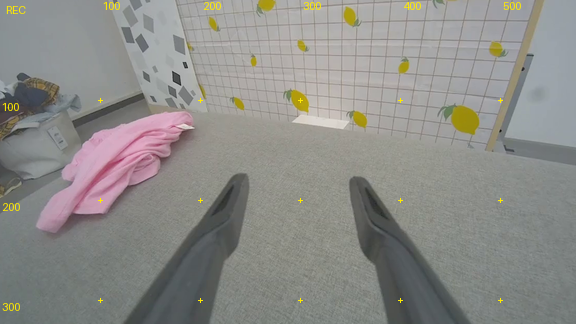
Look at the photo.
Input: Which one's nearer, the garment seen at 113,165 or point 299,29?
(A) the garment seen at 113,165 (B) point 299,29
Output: (A)
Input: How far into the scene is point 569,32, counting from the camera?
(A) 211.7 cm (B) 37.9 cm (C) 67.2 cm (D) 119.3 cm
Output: (C)
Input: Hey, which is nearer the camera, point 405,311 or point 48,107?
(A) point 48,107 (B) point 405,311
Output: (B)
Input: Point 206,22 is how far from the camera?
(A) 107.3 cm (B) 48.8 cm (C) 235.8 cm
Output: (A)
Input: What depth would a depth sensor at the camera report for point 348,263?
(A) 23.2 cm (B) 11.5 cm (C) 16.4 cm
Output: (A)
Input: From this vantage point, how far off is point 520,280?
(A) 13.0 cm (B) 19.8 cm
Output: (B)
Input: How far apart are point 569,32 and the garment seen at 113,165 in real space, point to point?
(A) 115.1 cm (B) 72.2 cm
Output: (A)
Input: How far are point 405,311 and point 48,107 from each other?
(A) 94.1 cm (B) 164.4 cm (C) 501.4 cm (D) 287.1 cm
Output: (B)
